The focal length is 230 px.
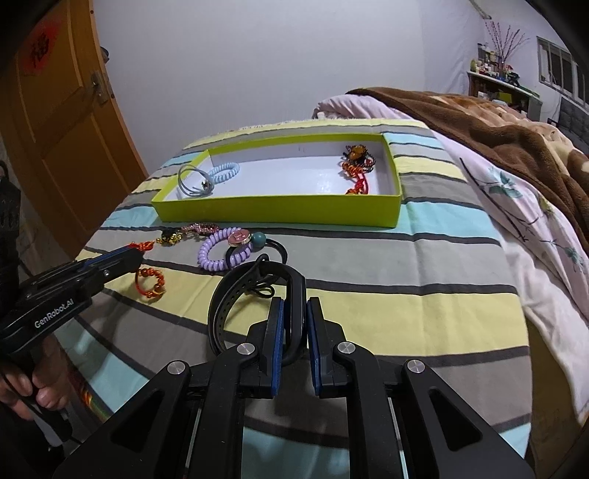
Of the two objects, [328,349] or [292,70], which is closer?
[328,349]

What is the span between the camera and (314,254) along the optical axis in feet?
0.599

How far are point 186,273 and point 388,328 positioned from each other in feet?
0.572

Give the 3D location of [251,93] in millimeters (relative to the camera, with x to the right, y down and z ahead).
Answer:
(-241, -908, 1093)

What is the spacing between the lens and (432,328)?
0.389 ft

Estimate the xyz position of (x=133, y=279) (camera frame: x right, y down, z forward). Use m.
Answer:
(-0.173, 0.035, 0.201)

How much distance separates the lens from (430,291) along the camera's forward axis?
137mm

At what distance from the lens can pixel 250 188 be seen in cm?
27.2

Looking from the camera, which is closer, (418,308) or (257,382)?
(257,382)

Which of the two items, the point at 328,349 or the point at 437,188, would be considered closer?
the point at 328,349

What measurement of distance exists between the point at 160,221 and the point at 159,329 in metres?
0.169

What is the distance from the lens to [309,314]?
10.4 cm

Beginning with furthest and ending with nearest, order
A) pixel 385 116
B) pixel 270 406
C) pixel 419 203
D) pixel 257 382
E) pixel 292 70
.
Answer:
pixel 292 70
pixel 385 116
pixel 419 203
pixel 270 406
pixel 257 382

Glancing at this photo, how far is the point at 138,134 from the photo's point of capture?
104.3 centimetres

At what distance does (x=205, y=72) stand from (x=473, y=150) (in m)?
1.318

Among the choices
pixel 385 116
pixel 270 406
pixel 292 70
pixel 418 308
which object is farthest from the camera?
pixel 292 70

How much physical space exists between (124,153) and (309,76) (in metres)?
1.130

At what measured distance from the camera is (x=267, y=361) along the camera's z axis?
0.070m

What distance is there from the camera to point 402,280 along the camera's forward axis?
14.9 cm

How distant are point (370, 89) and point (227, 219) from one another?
27.72 inches

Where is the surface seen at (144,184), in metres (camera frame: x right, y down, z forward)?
(-0.314, -0.134, 0.393)

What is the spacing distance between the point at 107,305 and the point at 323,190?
0.273 metres

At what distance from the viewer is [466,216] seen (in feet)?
0.574
